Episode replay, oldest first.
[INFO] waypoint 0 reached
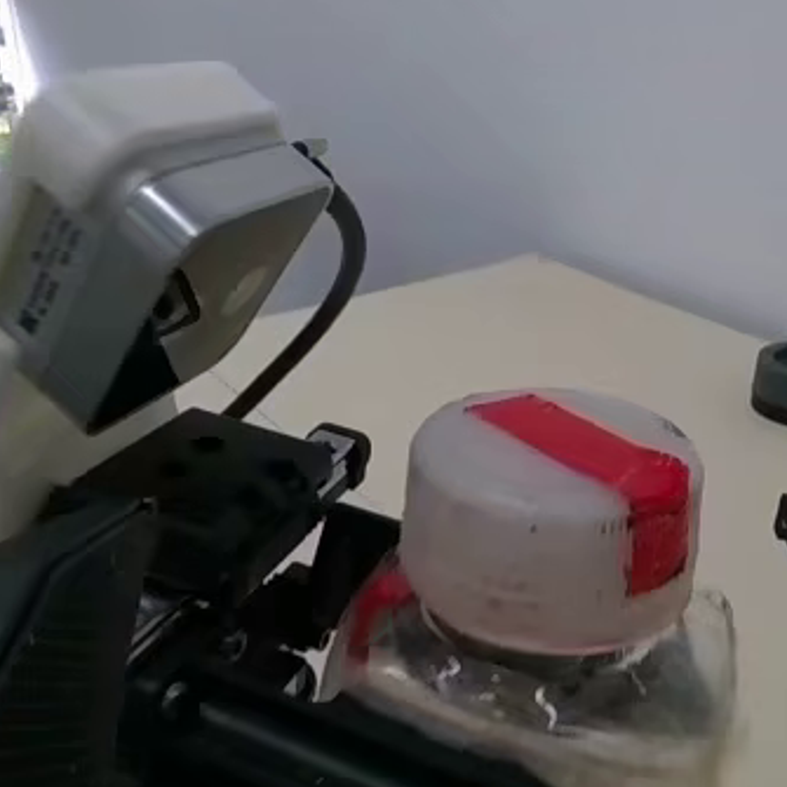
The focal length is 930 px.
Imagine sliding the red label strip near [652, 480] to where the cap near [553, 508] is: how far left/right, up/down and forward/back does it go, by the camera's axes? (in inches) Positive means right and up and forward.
(-0.5, -0.1, -0.1)
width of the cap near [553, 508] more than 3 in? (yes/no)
no
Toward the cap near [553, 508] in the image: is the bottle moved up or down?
up
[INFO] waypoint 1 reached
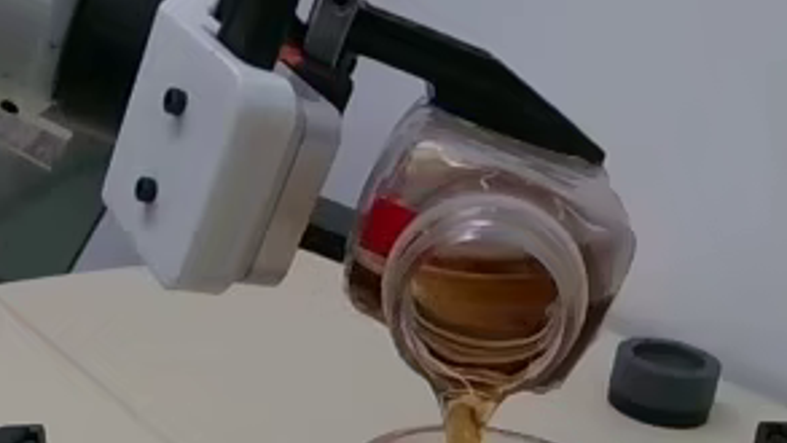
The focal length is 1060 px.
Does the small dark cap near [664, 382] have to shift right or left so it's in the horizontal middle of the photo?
left
